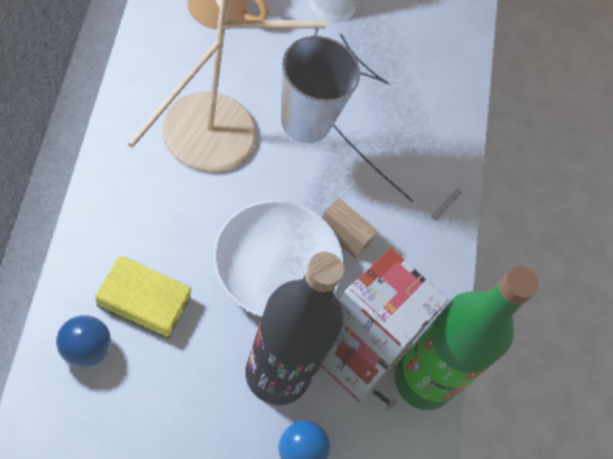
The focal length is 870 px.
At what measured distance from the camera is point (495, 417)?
1.766 meters

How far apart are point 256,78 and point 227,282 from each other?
306mm

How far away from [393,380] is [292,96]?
347 millimetres

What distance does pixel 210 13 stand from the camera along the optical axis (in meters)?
1.159

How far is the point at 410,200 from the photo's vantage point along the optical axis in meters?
1.117

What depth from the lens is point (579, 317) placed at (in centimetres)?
190.5

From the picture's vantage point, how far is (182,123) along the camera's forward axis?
3.602 ft

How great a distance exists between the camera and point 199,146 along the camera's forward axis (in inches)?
42.80

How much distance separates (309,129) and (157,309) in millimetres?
260

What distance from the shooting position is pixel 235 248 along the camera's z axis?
1.037 metres

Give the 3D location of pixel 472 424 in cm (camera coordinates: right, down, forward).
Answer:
(34.3, 40.3, 175.2)

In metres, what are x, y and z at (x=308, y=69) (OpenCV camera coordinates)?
(0.002, -0.179, 0.982)

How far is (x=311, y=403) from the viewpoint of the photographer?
0.978m

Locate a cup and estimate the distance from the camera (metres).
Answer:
(320, 79), 0.995 metres

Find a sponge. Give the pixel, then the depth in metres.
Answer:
[143, 296], 0.970 metres
